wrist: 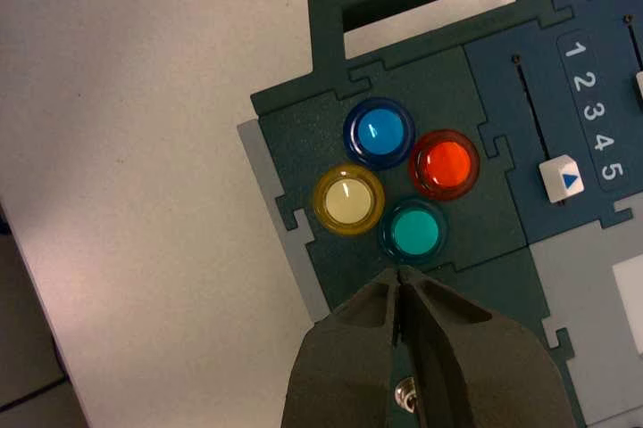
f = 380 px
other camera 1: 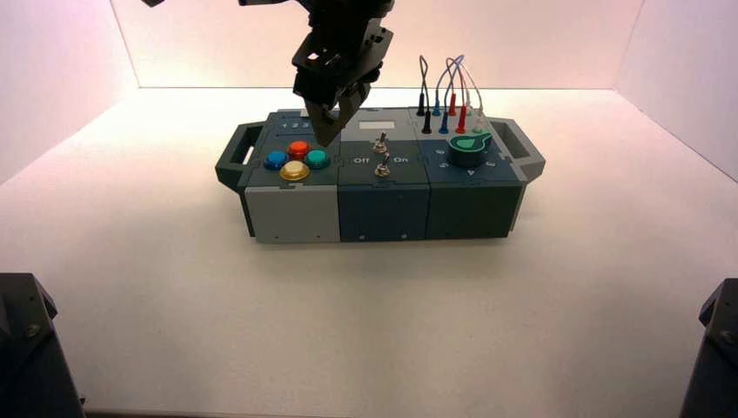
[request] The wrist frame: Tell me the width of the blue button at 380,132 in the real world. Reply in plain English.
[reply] Somewhere near 3 cm.
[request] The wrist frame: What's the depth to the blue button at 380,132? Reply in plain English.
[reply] About 17 cm.
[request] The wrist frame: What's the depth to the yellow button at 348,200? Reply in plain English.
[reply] I'd say 17 cm.
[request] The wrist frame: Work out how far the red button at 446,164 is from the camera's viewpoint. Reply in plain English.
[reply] 17 cm, roughly.
